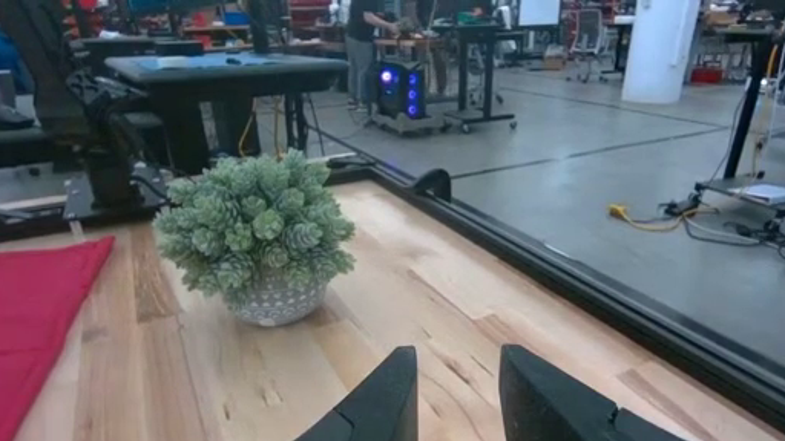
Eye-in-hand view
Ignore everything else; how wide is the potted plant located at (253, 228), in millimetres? 129mm
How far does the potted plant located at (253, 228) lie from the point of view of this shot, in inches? 13.9in
